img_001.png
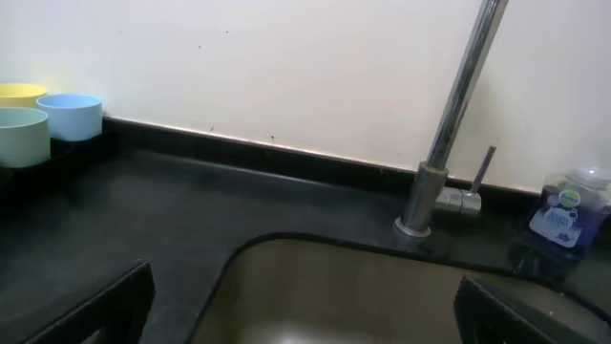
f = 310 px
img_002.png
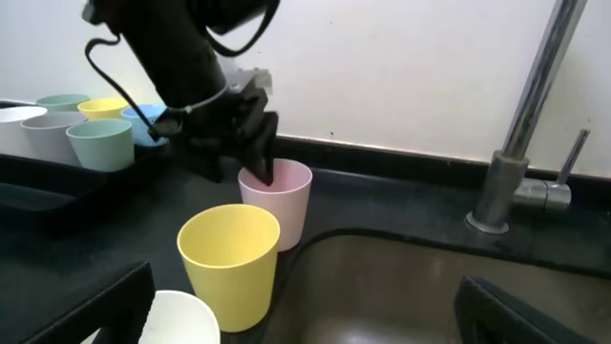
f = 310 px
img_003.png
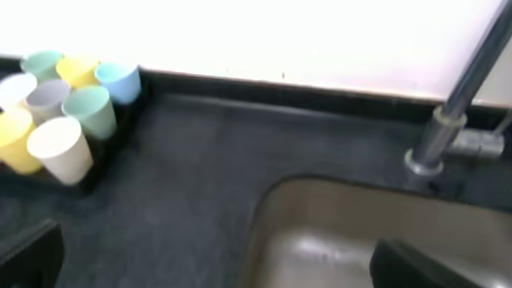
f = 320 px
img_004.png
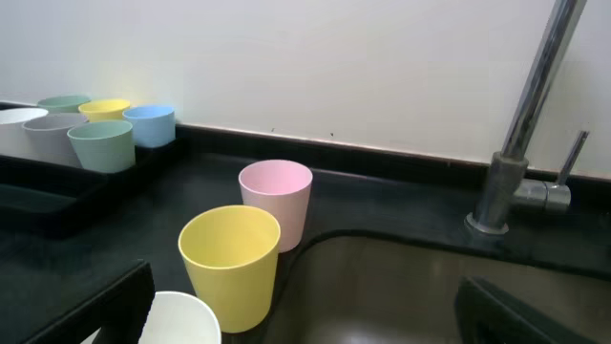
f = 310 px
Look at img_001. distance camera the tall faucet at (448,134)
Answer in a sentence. From where the picture was taken, the tall faucet at (448,134) is about 367 mm away.
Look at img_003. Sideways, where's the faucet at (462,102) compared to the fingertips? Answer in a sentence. The left-right offset of the faucet at (462,102) with respect to the end effector is 285 mm to the right.
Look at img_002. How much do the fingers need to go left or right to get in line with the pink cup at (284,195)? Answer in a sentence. The TCP must translate sideways to align with the pink cup at (284,195), by 23 mm to the left.
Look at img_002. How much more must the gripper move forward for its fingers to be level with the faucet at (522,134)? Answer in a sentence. Only counting the approach direction, the faucet at (522,134) is forward of the fingertip plane by 249 mm.
